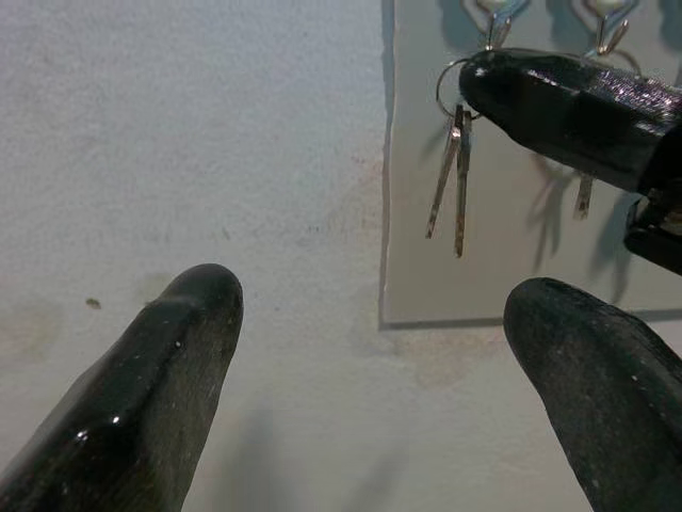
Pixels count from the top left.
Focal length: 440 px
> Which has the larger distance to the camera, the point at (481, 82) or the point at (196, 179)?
point at (196, 179)
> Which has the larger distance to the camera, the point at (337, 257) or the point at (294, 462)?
point at (294, 462)
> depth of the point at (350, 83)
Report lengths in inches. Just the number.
9.4
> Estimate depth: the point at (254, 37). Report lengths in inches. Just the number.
8.9
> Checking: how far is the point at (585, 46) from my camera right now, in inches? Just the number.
8.9
